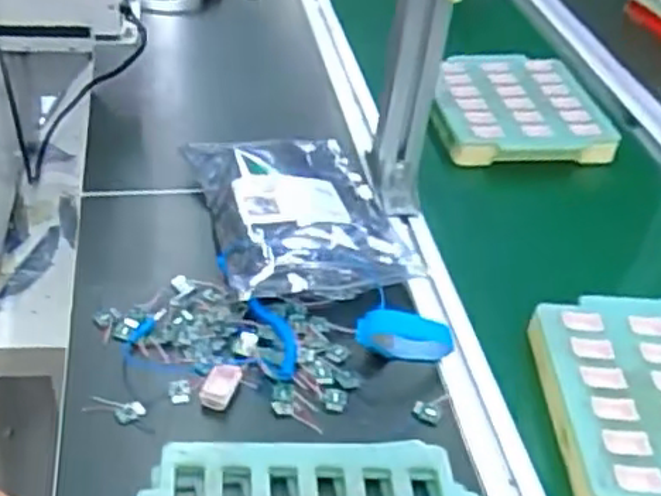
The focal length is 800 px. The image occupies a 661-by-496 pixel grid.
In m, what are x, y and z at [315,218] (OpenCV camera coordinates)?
(-0.016, -0.026, 0.752)

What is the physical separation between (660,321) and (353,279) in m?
0.262

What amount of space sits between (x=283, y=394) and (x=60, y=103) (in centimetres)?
55.5

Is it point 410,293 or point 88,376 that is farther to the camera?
point 410,293

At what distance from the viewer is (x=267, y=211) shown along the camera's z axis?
738mm

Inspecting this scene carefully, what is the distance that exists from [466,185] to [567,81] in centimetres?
20.8

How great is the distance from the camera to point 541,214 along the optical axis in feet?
3.247

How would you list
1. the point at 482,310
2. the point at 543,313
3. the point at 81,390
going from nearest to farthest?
the point at 81,390 → the point at 543,313 → the point at 482,310

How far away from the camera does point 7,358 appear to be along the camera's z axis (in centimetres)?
74.7

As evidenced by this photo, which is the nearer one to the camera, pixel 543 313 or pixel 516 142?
pixel 543 313

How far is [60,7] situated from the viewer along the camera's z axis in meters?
0.843

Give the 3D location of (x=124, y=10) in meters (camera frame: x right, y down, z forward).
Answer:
(-0.225, -0.256, 0.883)

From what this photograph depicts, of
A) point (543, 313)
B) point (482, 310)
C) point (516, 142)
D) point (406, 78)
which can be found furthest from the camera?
point (482, 310)

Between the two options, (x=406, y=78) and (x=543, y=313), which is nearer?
(x=543, y=313)

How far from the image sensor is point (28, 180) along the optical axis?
917 millimetres

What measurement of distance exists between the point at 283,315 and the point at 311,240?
0.080 meters

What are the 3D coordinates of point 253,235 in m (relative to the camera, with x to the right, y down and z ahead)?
(-0.070, -0.011, 0.724)

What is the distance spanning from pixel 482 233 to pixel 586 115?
17.3 centimetres

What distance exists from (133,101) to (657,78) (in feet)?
2.409

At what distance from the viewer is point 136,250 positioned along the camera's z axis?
0.734 metres

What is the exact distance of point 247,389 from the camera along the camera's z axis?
61.7cm

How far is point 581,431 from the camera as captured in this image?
600mm

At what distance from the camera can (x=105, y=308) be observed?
2.158ft
